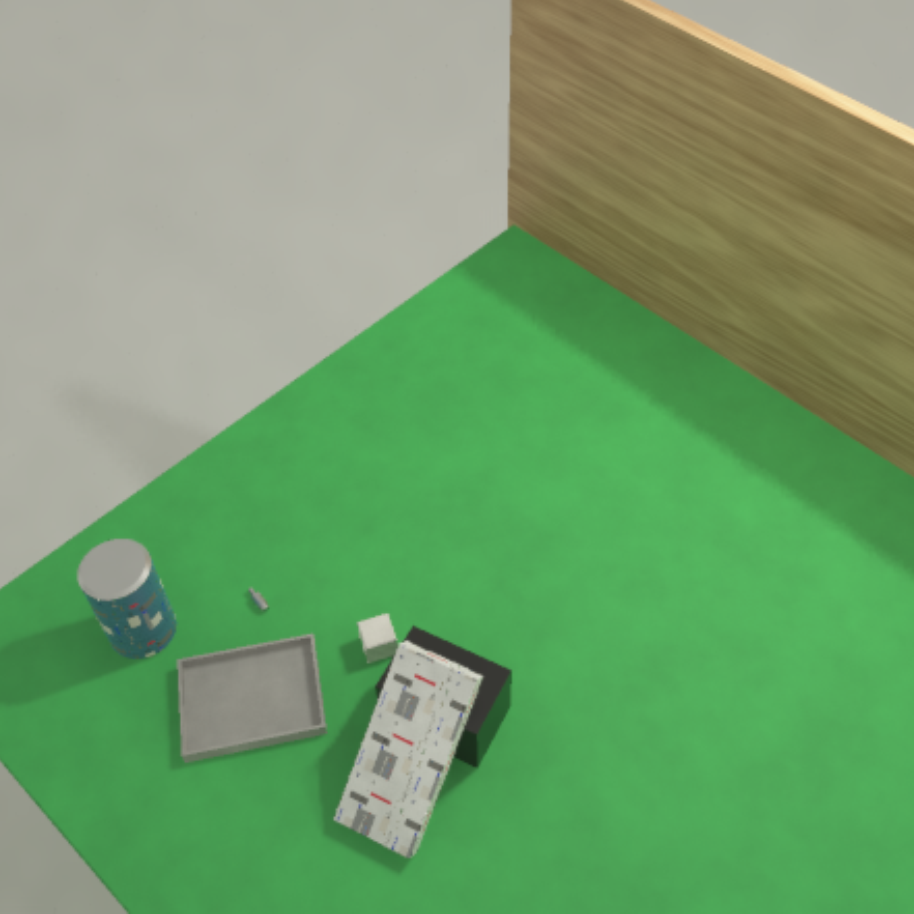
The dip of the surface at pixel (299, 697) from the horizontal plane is 0 degrees.
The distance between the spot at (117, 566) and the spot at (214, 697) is 6.3 inches.
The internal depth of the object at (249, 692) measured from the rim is 0.5 inches.
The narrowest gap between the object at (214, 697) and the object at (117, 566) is 1.0 inches.
